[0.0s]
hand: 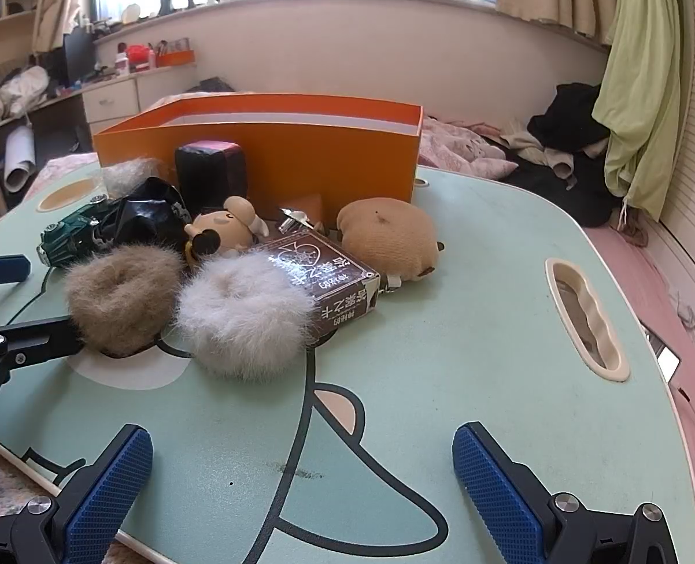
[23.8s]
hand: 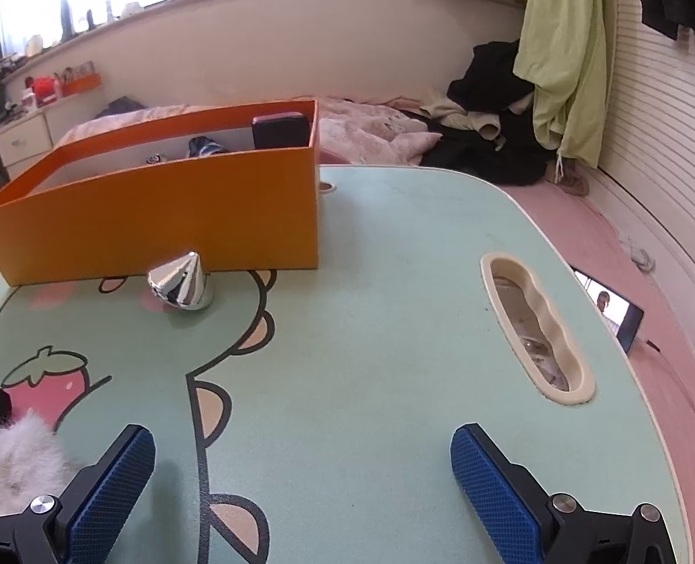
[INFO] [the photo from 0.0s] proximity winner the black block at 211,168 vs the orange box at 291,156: The black block
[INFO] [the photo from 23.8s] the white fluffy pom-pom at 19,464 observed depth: 0.064m
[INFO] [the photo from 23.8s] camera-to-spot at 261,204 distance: 0.161m
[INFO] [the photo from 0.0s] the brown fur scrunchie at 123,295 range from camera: 0.123m
